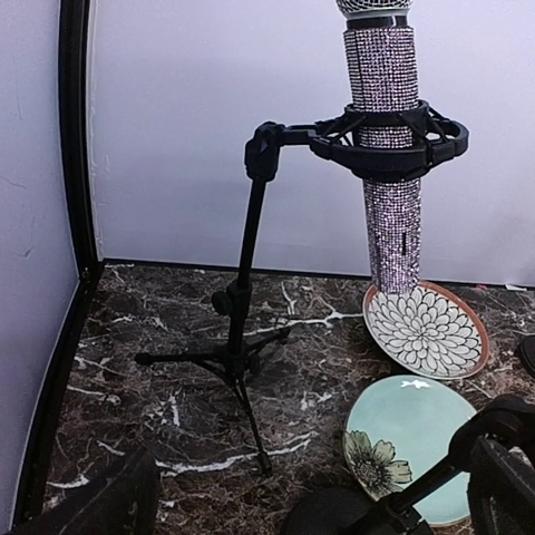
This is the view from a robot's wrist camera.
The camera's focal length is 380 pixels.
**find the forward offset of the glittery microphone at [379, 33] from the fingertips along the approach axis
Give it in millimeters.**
151 millimeters more.

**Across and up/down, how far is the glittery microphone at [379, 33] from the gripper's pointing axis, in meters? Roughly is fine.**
Go 0.04 meters to the right and 0.13 meters up.

